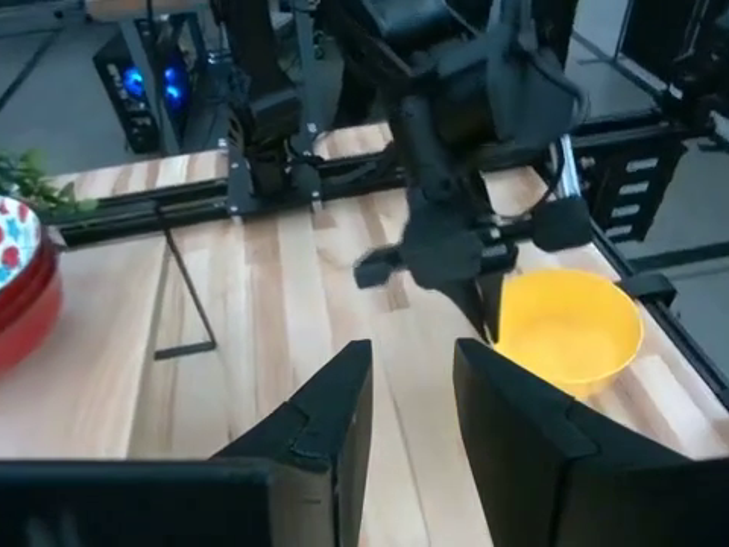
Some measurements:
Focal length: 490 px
Input: The spot at <307, 196>: less than 1.5 meters from camera?
[A] Yes
[B] No
Output: [A]
Input: The spot at <190, 139>: less than 5.1 meters from camera?
[A] No
[B] Yes
Output: [B]
Input: The spot at <512, 87>: less than 0.16 meters from camera?
[A] Yes
[B] No
Output: [B]
